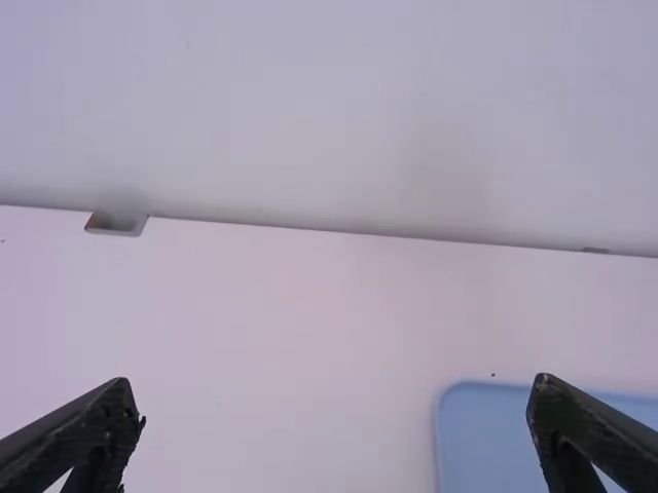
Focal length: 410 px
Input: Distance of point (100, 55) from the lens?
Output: Its depth is about 34.5 centimetres.
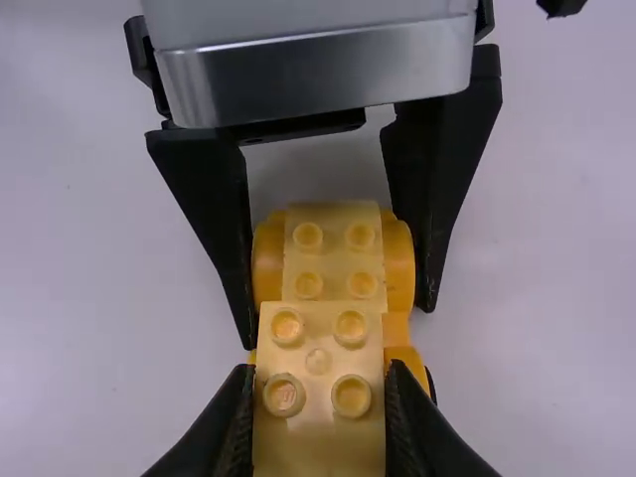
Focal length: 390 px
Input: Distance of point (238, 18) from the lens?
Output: Its depth is about 6.3 centimetres.
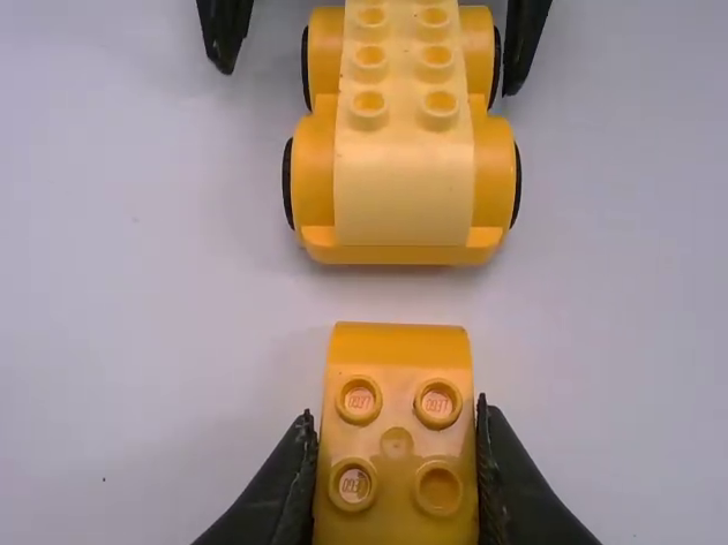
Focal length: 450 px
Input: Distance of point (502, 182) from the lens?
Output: Its depth is about 10.8 centimetres.
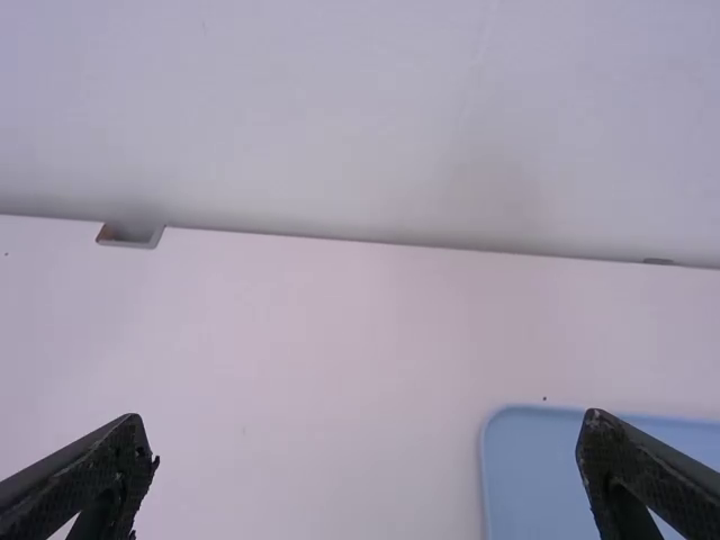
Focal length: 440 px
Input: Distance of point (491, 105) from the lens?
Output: Its depth is about 35.8 centimetres.
